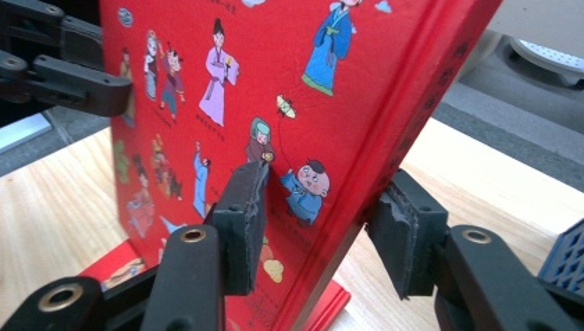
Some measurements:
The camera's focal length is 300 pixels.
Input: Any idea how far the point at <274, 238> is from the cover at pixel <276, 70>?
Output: about 5.4 cm
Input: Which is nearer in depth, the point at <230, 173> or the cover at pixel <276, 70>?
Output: the cover at pixel <276, 70>
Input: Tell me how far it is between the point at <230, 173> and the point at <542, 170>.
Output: about 140.5 cm
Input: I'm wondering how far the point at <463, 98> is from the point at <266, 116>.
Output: about 160.1 cm
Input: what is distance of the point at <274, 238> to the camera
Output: about 10.1 cm
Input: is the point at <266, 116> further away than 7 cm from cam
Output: yes
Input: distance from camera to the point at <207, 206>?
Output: about 14.3 cm
